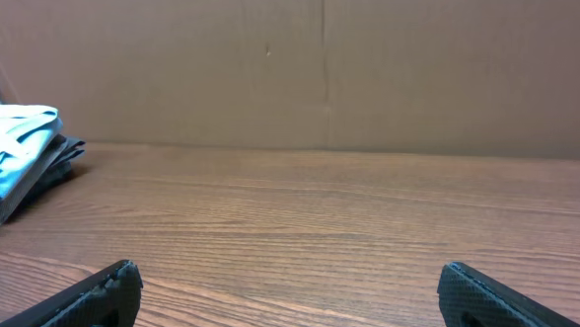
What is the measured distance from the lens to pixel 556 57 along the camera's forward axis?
18.74 inches

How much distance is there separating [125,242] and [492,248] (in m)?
0.455

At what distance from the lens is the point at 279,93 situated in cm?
60.9

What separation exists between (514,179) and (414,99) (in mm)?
199

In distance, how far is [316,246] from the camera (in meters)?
0.391

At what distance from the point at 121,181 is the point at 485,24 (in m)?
0.667

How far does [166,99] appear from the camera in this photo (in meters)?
0.685

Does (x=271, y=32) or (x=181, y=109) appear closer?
(x=271, y=32)

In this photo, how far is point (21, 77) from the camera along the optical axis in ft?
2.566

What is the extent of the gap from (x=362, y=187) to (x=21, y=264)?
1.562 feet

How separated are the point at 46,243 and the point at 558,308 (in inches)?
23.50

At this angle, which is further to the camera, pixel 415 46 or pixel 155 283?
pixel 415 46

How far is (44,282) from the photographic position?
1.213ft

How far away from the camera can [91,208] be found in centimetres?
51.4

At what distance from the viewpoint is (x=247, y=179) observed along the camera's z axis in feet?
1.848

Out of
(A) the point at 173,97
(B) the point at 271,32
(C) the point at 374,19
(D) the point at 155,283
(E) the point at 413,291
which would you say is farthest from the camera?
(A) the point at 173,97

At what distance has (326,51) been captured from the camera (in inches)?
21.58

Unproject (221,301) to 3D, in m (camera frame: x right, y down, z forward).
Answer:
(-0.070, 0.141, 0.326)

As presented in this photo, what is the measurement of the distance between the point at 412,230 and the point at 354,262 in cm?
9.4

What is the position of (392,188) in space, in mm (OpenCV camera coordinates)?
(158, 38, 496)

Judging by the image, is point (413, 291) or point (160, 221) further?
point (160, 221)

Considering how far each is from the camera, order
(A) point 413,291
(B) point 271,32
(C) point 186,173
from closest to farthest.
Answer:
(A) point 413,291 < (B) point 271,32 < (C) point 186,173

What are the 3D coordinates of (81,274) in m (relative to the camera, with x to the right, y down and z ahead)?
(-0.249, 0.132, 0.379)
